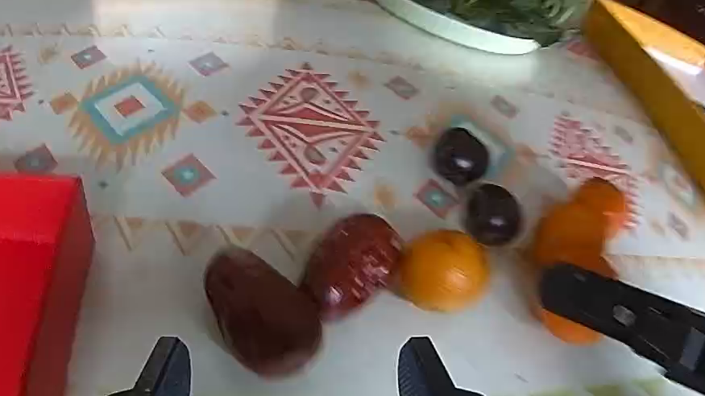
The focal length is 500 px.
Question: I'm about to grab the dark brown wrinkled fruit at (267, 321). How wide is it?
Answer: 2.8 centimetres

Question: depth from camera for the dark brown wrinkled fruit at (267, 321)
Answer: 13.9 centimetres

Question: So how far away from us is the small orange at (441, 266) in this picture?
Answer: 16.3 centimetres

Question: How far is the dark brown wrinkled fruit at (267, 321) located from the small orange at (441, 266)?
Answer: 6.4 centimetres

